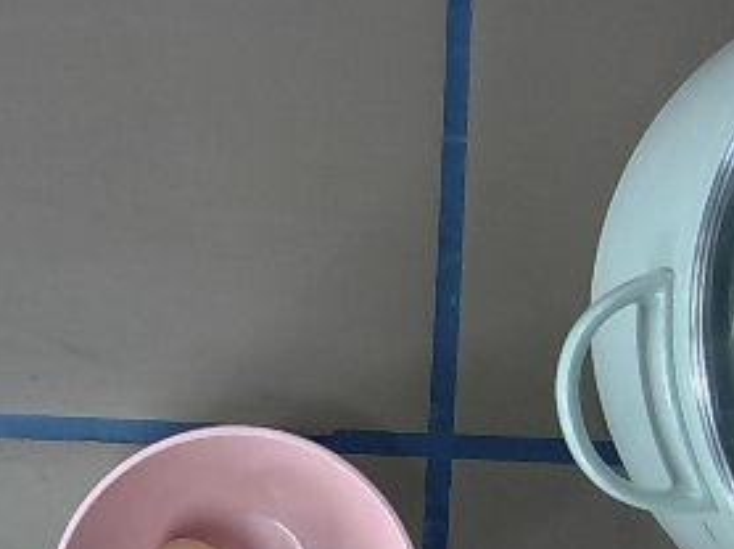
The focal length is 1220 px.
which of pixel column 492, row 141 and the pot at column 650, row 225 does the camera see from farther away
Pixel column 492, row 141
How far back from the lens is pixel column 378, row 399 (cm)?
48.4 centimeters
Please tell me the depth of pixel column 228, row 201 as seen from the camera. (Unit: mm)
483 millimeters
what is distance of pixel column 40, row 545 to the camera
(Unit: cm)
47.5 centimeters
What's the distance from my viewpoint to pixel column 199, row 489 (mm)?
452 millimeters
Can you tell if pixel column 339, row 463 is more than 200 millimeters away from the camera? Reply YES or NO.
YES
